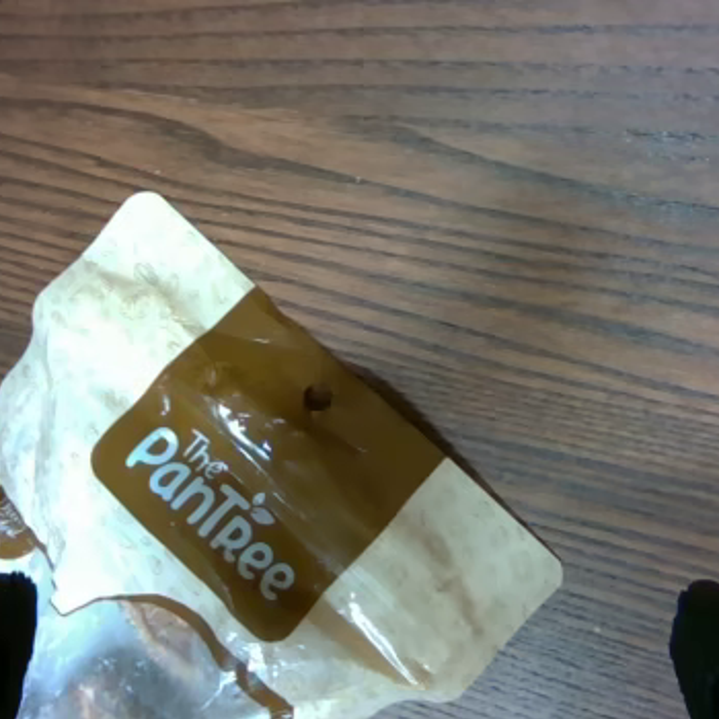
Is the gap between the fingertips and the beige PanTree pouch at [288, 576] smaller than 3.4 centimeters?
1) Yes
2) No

2)

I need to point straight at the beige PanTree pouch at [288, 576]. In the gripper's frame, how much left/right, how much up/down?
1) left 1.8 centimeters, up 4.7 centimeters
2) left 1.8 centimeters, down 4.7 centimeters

2)

